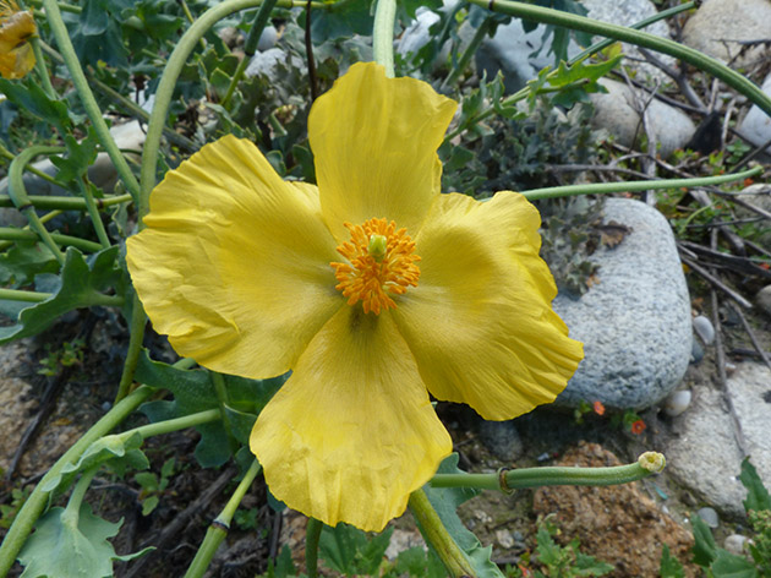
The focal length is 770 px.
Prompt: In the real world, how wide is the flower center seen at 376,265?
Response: about 1.4 centimeters

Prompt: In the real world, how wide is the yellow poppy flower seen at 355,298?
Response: about 5.8 centimeters

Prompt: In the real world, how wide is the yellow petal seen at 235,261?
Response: about 3.3 centimeters

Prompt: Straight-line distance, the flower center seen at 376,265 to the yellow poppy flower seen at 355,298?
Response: about 0.6 centimeters

